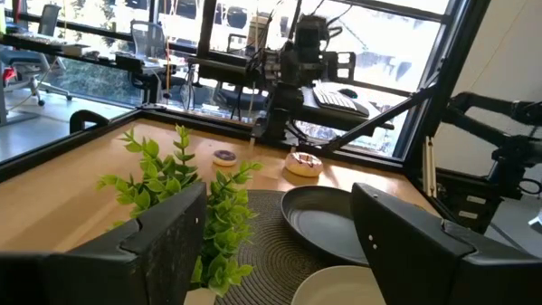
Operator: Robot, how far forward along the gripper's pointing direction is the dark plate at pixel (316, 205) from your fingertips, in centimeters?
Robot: 33.3 centimeters.
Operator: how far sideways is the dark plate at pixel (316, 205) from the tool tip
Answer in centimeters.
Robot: Right: 9.1 centimeters.
